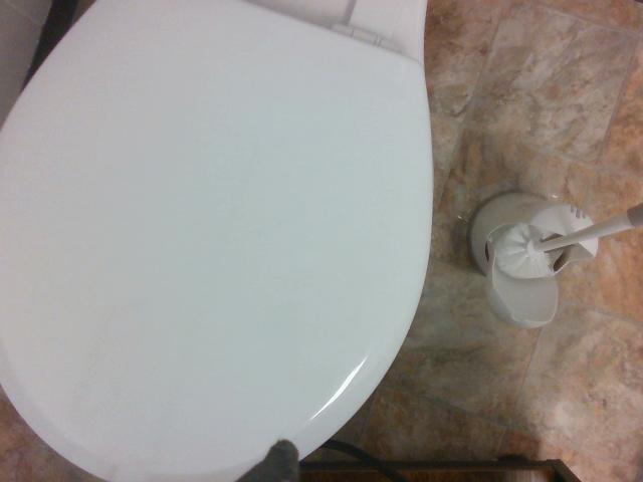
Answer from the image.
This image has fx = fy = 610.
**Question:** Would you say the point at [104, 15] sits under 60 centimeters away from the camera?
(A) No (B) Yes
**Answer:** B

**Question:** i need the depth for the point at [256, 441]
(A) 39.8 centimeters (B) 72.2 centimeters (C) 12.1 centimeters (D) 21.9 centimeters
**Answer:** A

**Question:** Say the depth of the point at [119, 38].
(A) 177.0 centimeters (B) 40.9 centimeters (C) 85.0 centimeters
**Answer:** B

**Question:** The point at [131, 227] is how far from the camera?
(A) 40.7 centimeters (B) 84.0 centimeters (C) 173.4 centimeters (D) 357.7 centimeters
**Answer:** A

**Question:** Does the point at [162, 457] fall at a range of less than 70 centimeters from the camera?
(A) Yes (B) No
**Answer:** A

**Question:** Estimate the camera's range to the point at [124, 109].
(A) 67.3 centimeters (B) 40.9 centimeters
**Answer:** B

